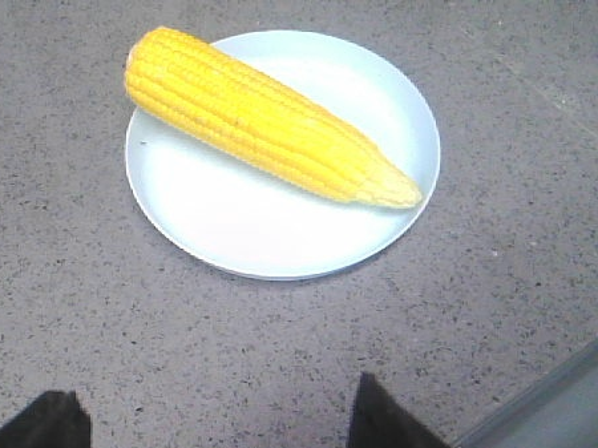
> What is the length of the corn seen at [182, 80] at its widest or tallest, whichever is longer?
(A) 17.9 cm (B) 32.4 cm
A
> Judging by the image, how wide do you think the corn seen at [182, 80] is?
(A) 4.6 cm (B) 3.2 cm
A
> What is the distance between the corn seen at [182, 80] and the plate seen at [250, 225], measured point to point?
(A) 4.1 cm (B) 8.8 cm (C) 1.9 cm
B
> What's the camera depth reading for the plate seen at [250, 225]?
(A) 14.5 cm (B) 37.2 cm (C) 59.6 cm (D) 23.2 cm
B
